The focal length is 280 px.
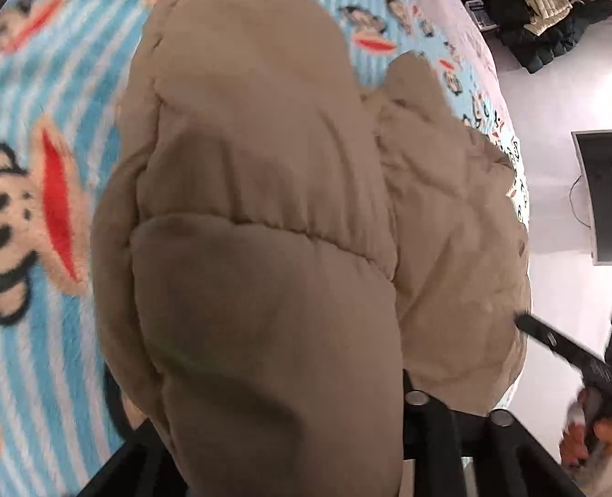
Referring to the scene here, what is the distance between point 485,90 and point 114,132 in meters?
0.857

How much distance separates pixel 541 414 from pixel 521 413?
135 millimetres

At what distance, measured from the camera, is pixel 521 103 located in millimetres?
1221

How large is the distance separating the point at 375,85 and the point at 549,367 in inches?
67.13

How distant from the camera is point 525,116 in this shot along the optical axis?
1209mm

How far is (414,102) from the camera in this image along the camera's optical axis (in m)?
0.189

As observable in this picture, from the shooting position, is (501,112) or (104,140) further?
(501,112)

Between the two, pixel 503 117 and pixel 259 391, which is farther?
pixel 503 117

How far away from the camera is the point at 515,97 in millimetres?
1251

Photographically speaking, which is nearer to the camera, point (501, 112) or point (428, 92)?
point (428, 92)

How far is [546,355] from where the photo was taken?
106.3cm

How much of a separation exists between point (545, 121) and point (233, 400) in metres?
1.946

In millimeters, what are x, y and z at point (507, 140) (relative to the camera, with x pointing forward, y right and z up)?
(625, 566, 328)

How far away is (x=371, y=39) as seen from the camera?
240mm

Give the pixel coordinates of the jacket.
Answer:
[256,251]

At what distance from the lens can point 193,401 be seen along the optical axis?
0.049 metres

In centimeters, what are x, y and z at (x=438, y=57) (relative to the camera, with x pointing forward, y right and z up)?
(35.9, 21.0, 32.9)

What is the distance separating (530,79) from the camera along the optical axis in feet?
3.762
